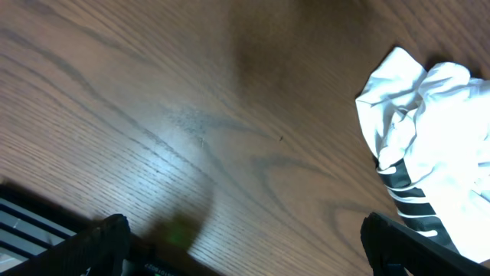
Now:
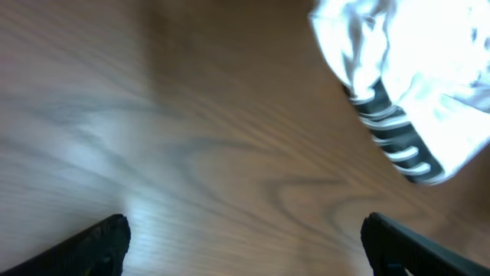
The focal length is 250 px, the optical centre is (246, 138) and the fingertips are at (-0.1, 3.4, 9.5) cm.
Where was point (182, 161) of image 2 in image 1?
[263, 171]
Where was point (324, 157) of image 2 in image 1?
[380, 191]
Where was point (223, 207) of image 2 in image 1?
[287, 216]
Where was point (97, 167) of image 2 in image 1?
[202, 165]
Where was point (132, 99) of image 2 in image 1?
[235, 119]
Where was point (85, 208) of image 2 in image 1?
[187, 194]
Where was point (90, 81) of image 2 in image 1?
[206, 100]
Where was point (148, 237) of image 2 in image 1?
[224, 227]
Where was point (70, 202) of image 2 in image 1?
[179, 187]
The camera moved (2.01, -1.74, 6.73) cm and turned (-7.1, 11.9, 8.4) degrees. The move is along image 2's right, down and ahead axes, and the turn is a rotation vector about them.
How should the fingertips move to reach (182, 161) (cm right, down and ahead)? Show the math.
Match in image 1: (263, 171)
Lens distortion: small
Without the rotation = (263, 171) rotated by (7.1, -11.9, -8.4) degrees = (213, 141)
Disparity in x = 213 - 182 = 31 px
Pixels from centre = 213 - 246 = -33 px
Depth = (focal length * move right - pixels from centre * move ahead) / disparity = (250 * 2.01 - (-33) * 6.73) / 31 = (502.5 - (-222.09)) / 31 = 724.59 / 31 = 23.4 cm
Right of the camera = (x - centre x) * depth / focal length = (182 - 246) * 23.4 / 250 = -6.0 cm
Down from the camera = (y - centre y) * depth / focal length = (161 - 138) * 23.4 / 250 = 2.2 cm
Offset = (right, down, depth) - fingertips = (-6.0, 2.2, 23.4) - (-0.1, 3.4, 9.5) = (-5.9, -1.2, 13.9) cm
Between the fingers? no
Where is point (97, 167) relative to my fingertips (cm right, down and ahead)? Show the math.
Match in image 1: (202, 165)
Lens distortion: small
Without the rotation = (202, 165) rotated by (7.1, -11.9, -8.4) degrees = (149, 145)
Disparity in x = 149 - 97 = 52 px
Pixels from centre = 149 - 246 = -97 px
Depth = (focal length * move right - pixels from centre * move ahead) / disparity = (250 * 2.01 - (-97) * 6.73) / 52 = (502.5 - (-652.81)) / 52 = 1155.31 / 52 = 22.2 cm
Right of the camera = (x - centre x) * depth / focal length = (97 - 246) * 22.2 / 250 = -13.2 cm
Down from the camera = (y - centre y) * depth / focal length = (167 - 138) * 22.2 / 250 = 2.6 cm
Offset = (right, down, depth) - fingertips = (-13.2, 2.6, 22.2) - (-0.1, 3.4, 9.5) = (-13.1, -0.8, 12.7) cm
Between the fingers? no
